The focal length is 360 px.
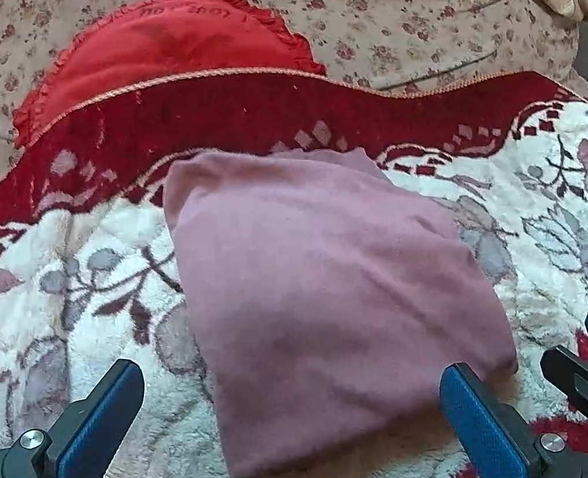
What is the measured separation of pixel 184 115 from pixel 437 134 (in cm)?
35.6

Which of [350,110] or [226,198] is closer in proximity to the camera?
[226,198]

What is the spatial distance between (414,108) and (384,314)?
0.40 metres

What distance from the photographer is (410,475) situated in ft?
0.52

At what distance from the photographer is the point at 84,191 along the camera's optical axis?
0.28 m

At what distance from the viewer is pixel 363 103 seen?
448 millimetres

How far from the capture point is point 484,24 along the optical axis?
0.53 meters

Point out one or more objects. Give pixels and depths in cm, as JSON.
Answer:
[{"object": "folded pink garment", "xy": [325, 297], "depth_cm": 19.4}, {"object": "red frilled cushion", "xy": [180, 47], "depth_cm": 34.9}]

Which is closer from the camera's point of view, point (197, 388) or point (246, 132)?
point (197, 388)

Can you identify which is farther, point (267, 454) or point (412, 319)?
point (412, 319)

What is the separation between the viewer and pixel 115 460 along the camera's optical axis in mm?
146

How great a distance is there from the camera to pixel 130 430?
0.16 m

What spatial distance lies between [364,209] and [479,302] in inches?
4.02

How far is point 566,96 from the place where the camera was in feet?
1.53

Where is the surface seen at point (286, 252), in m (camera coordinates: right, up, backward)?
(-0.005, -0.008, -0.215)

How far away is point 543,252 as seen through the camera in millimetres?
300

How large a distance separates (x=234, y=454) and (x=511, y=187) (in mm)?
433

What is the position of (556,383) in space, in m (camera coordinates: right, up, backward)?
(0.122, -0.063, -0.122)
